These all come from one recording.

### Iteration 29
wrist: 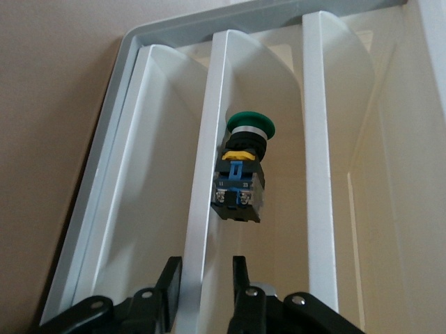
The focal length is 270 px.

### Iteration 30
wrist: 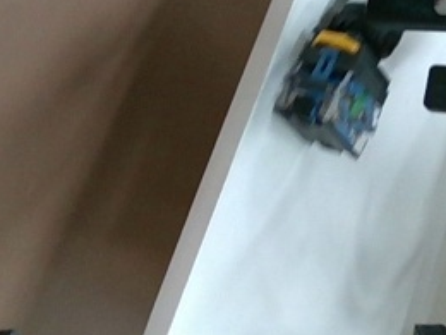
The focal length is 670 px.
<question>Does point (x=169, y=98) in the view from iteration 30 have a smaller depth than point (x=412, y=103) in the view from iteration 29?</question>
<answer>No</answer>
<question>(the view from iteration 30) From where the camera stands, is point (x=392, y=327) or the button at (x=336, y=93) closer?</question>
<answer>The button at (x=336, y=93)</answer>
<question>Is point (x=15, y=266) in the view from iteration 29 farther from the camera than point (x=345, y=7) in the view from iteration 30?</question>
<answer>No</answer>
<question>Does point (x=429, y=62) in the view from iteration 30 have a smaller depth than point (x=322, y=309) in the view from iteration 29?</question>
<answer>No</answer>
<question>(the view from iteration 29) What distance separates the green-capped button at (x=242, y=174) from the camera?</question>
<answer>7.1 inches</answer>
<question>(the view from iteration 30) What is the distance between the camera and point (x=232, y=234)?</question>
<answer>11.8 inches</answer>
